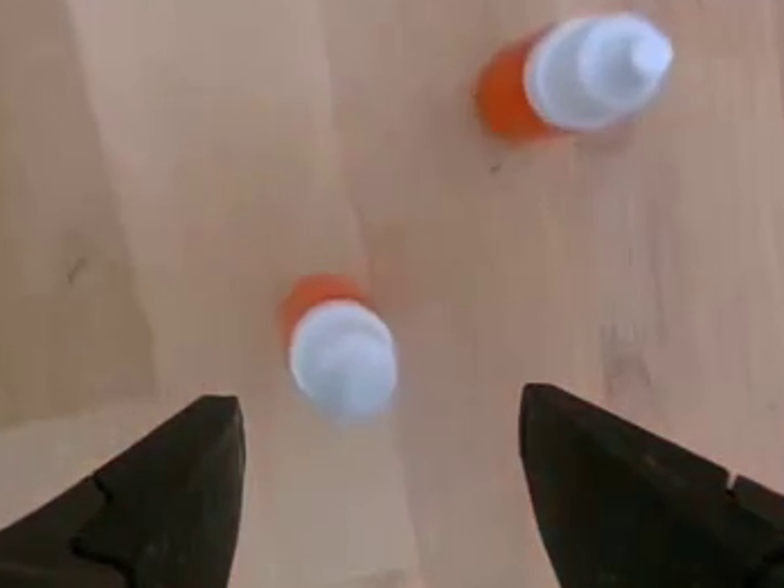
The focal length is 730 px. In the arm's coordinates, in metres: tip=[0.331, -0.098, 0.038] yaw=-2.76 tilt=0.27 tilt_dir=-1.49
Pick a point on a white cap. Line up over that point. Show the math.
White cap: pixel (343, 348)
Spot straight below the gripper: (385, 411)
Gap right in the picture: about -0.006 m
Gap up in the picture: about 0.009 m
Picture right, in the arm's axes = (cos(yaw), sin(yaw)) = (cos(-2.76), sin(-2.76)) = (-0.928, -0.372)
Picture up, in the arm's axes = (-sin(yaw), cos(yaw)) = (0.372, -0.928)
Move = gap right * picture right + gap up * picture up = -0.006 * (-0.928, -0.372) + 0.009 * (0.372, -0.928) = (0.009, -0.006) m
New position = tip + move = (0.331, -0.098) + (0.009, -0.006) = (0.340, -0.104) m
Length of the move = sqrt(0.009^2 + (-0.006)^2) = 0.011 m
Lined up before moving (within 0.02 m)? 0.011 < 0.02, so yes
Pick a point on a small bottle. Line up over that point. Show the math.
Small bottle: pixel (573, 79)
Spot straight below the gripper: (385, 411)
Gap right in the picture: about 0.028 m
Gap up in the picture: about 0.049 m
Picture right, in the arm's axes = (cos(yaw), sin(yaw)) = (cos(-2.76), sin(-2.76)) = (-0.928, -0.372)
Picture up, in the arm's axes = (-sin(yaw), cos(yaw)) = (0.372, -0.928)
Move = gap right * picture right + gap up * picture up = 0.028 * (-0.928, -0.372) + 0.049 * (0.372, -0.928) = (-0.008, -0.056) m
New position = tip + move = (0.331, -0.098) + (-0.008, -0.056) = (0.323, -0.154) m
Length of the move = sqrt((-0.008)^2 + (-0.056)^2) = 0.057 m
Lined up before moving (within 0.02 m)? 0.057 >= 0.02, so no
